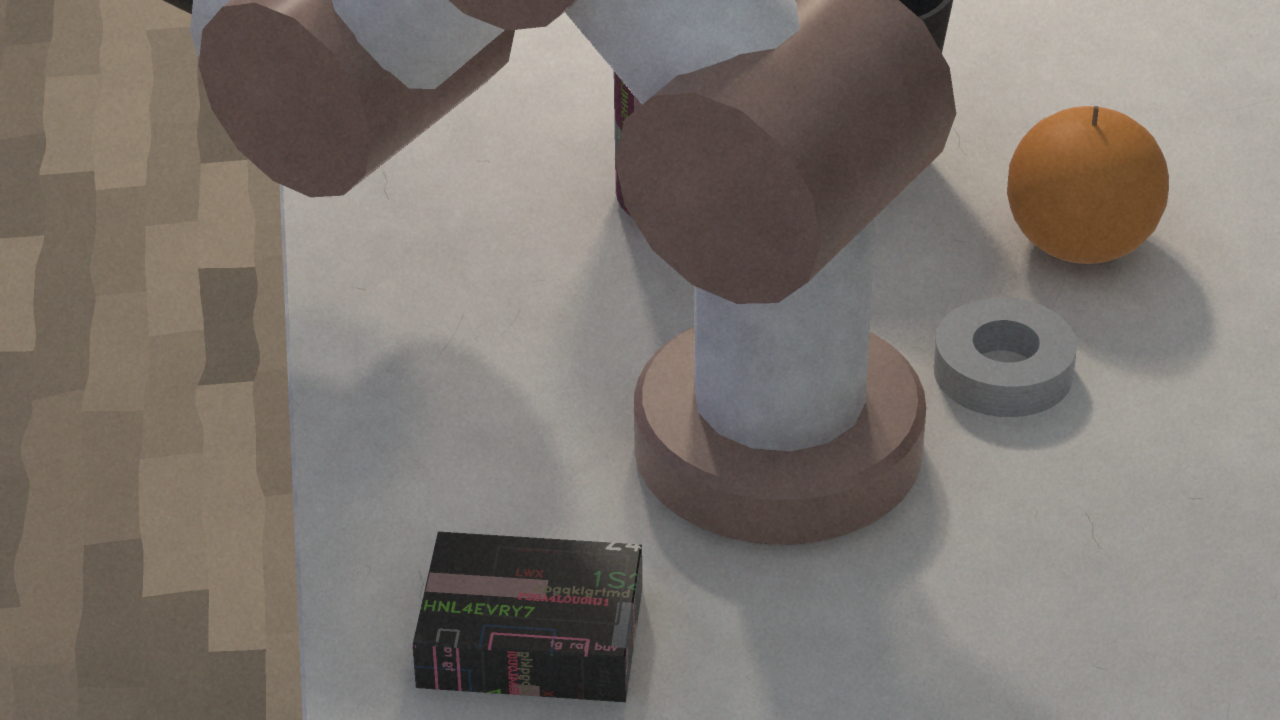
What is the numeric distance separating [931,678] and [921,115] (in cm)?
24.1

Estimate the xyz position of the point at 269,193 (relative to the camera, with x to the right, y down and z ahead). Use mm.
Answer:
(-330, -148, 2673)

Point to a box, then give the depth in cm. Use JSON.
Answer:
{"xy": [529, 617], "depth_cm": 127.6}

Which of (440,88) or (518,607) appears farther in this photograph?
(440,88)

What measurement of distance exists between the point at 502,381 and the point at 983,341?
0.233 m

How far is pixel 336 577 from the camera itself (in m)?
1.336

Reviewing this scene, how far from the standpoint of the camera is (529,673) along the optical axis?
1269 millimetres

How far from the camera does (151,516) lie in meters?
2.348

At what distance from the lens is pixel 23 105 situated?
2781 mm

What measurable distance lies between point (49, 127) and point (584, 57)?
3.990ft

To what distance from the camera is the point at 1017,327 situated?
144.3 centimetres

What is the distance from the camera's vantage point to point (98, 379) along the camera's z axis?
8.125ft

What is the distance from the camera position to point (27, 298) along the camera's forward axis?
2.560 m

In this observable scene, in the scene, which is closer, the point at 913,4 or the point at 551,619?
the point at 551,619

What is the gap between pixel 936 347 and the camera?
1.429m

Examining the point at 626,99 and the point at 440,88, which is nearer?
the point at 440,88

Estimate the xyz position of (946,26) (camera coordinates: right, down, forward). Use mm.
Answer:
(155, -168, 1511)

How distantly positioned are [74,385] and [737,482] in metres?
1.249
